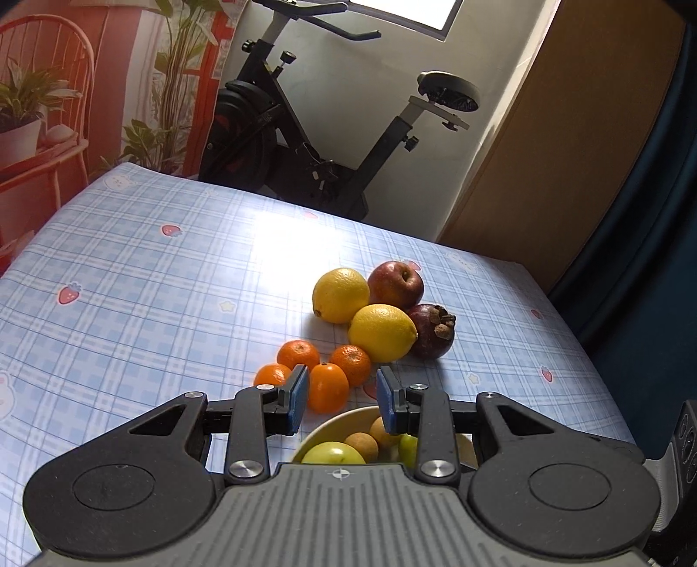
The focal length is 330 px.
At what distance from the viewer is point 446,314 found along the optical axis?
1.092 ft

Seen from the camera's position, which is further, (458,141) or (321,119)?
(321,119)

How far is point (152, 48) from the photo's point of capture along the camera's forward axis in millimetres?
559

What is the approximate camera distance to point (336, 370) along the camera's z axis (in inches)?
10.26

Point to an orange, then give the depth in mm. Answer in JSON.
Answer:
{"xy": [328, 387], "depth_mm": 252}

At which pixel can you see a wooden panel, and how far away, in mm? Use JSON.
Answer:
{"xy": [545, 175], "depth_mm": 573}

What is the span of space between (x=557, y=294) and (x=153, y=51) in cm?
122.6

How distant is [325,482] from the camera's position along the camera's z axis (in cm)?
5.7

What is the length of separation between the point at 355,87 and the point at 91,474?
1.400 m

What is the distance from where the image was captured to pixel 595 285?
0.598m

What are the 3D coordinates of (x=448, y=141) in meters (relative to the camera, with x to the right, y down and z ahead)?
(0.425, -0.616, 1.149)

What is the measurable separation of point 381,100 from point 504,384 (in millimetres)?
1180

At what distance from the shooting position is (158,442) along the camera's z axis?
6.3cm

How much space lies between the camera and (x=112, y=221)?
1.118ft

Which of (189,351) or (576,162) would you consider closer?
(189,351)

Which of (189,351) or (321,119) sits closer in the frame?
(189,351)

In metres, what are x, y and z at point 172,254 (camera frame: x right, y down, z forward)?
(-0.195, -0.048, 0.340)

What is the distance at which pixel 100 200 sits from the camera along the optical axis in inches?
14.25

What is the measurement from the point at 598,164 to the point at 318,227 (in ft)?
2.053
